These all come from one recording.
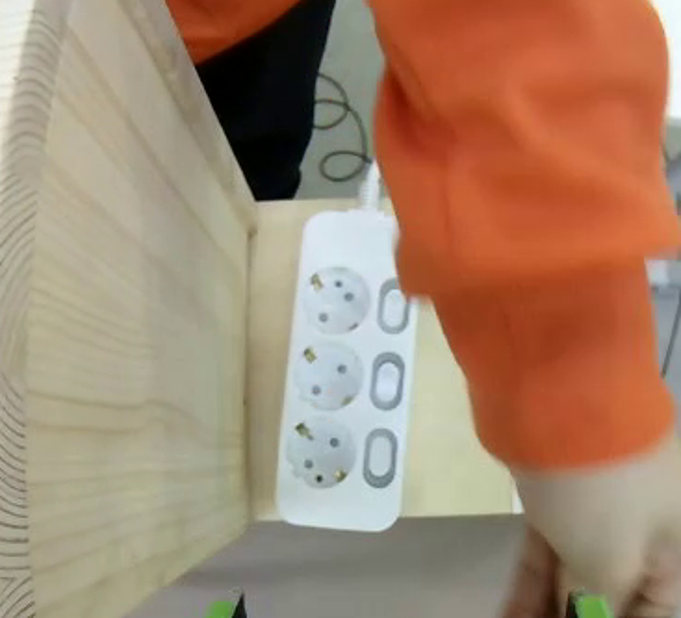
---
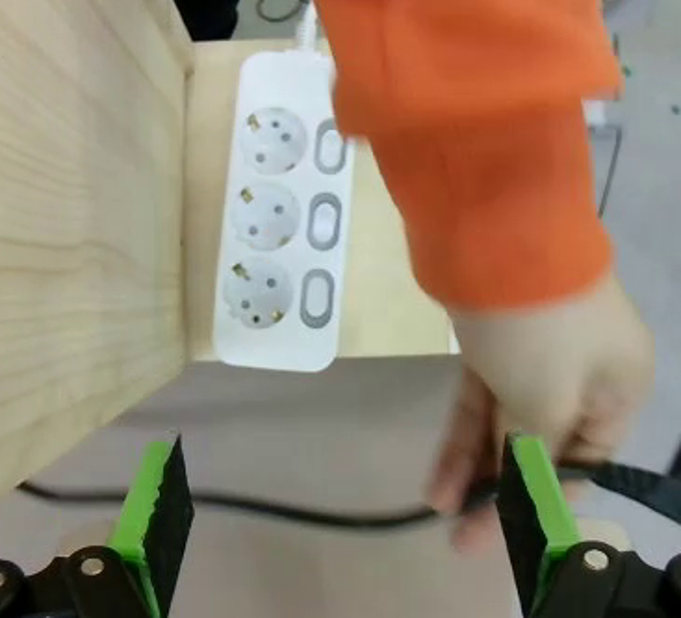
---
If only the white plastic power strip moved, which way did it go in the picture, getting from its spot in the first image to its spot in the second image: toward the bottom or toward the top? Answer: toward the top
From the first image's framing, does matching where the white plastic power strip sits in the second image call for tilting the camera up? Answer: no
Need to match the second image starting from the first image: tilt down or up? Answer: down
